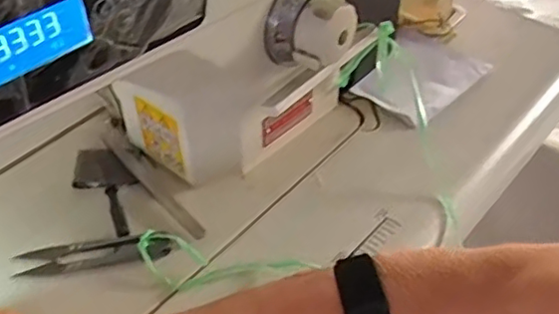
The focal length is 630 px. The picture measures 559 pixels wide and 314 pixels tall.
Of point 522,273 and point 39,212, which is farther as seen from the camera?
point 39,212

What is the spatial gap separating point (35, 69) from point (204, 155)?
0.541 ft

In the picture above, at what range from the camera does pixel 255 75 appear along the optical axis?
0.422 meters

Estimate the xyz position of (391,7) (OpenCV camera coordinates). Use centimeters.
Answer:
(9.2, -12.3, 52.0)

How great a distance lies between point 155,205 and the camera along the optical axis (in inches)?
17.13

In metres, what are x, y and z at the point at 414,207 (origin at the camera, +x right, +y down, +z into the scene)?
(0.092, 0.035, 0.432)

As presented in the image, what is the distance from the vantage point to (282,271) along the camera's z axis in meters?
0.389

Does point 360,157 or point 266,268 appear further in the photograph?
point 360,157

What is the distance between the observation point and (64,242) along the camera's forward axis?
1.359 feet

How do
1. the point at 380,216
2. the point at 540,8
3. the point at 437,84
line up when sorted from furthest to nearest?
the point at 540,8, the point at 437,84, the point at 380,216

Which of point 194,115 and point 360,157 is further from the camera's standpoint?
point 360,157

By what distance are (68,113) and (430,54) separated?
0.302m

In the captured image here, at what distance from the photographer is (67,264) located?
0.404 metres

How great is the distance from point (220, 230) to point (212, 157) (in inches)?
2.11

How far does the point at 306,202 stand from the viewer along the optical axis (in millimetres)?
445

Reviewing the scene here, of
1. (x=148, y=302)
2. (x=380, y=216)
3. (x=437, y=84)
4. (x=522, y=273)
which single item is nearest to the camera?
(x=522, y=273)

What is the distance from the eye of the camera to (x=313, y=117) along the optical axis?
1.612ft

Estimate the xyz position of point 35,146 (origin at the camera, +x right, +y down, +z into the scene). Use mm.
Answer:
(-190, -9, 492)

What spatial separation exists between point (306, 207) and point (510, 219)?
1.300 ft

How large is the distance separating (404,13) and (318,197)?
0.209 m

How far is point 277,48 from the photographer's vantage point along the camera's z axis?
16.08 inches

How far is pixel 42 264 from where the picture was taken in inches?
15.92

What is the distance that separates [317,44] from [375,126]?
0.112 m
